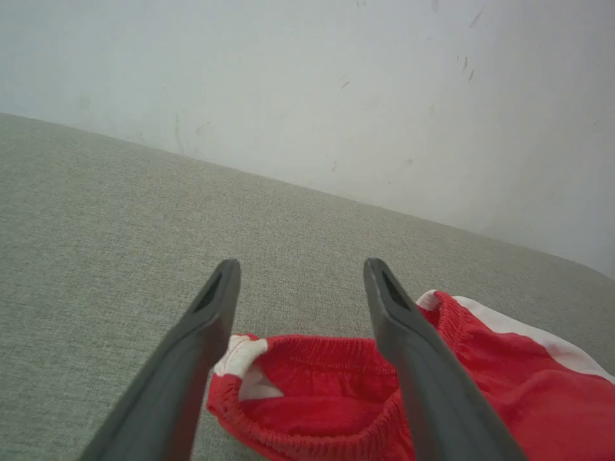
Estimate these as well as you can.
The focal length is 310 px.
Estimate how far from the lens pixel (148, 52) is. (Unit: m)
Roughly 0.454 m

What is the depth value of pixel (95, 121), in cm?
Roughly 50.7 cm

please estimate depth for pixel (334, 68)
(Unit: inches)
Roughly 18.5 in

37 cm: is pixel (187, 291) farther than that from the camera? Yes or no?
No

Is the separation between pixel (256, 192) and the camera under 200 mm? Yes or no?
No

